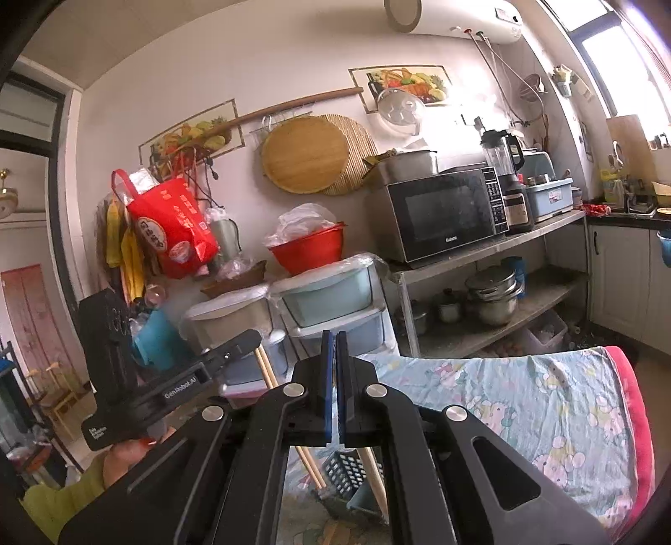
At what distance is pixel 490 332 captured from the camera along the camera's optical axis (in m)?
0.873

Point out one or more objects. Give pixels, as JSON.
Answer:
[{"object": "floral tablecloth", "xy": [545, 402]}, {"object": "chopstick", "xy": [375, 478]}]

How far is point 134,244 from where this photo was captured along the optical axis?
969 mm

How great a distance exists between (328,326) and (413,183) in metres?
0.532

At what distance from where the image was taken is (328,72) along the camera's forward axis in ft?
3.244

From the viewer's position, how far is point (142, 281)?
991 mm

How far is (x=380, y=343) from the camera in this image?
0.877m

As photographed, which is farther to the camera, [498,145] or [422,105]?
[422,105]

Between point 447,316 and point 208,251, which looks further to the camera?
point 447,316

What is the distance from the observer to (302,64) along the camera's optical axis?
969mm

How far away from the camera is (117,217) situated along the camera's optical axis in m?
0.950

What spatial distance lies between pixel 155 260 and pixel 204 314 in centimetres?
54.0

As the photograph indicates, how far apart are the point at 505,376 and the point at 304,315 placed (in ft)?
2.051

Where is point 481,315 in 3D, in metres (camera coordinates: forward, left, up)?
(0.911, -0.600, -0.160)

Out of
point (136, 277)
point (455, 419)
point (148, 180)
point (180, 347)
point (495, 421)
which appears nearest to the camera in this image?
point (455, 419)

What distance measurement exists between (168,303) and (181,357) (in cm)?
27.1

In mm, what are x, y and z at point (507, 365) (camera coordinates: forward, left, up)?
(485, -417, -215)

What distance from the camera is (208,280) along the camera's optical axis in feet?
3.481
